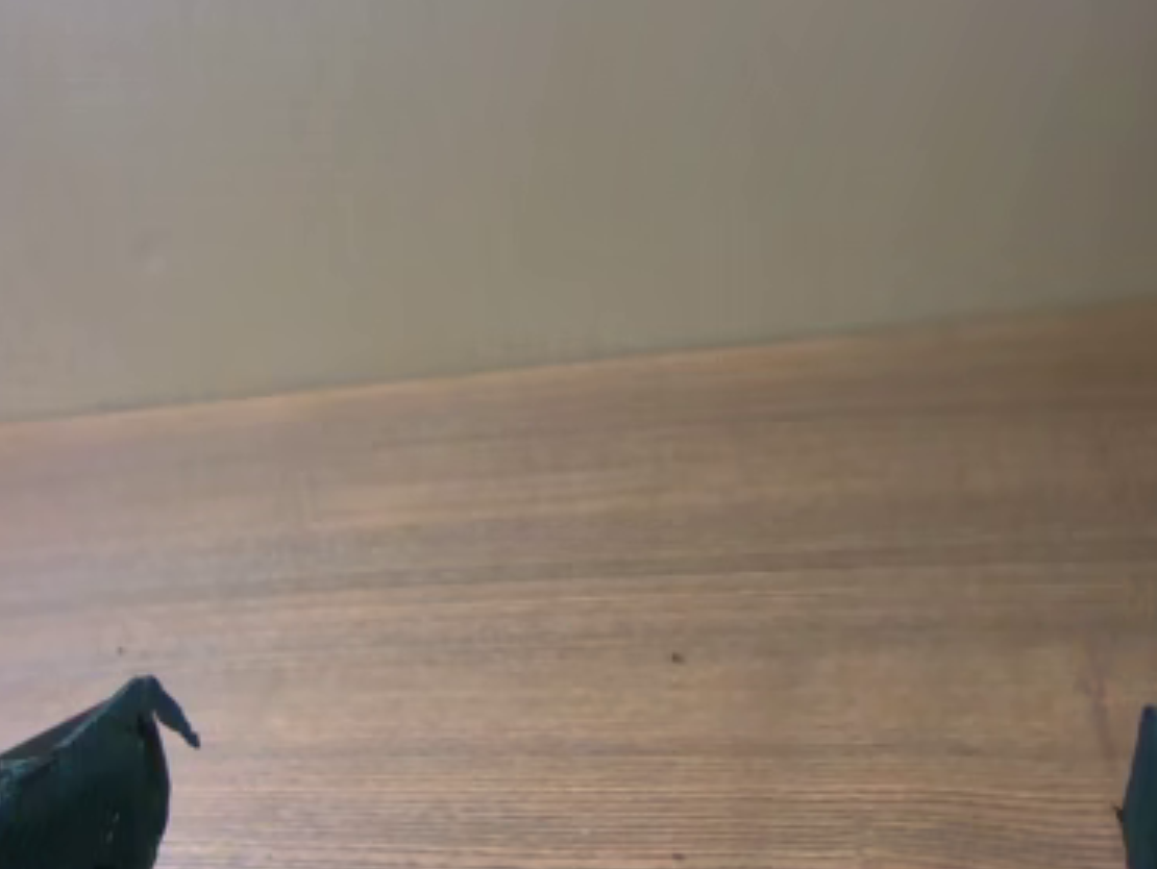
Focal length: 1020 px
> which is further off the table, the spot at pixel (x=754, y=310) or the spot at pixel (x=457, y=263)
It's the spot at pixel (x=457, y=263).
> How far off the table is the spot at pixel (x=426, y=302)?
Its height is 5.0 cm.
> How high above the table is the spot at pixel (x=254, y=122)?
Its height is 18.0 cm.
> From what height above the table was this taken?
The camera is at 25.9 cm.
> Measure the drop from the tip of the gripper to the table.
I'd estimate 18.8 cm.
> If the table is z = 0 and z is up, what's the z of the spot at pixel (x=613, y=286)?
It's 4.6 cm up.
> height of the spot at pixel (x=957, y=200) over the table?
It's 7.3 cm up.
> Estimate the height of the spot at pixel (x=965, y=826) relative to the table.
Its height is 0.0 cm.
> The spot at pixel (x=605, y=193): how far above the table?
It's 10.5 cm up.
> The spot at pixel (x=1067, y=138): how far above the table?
It's 10.1 cm up.
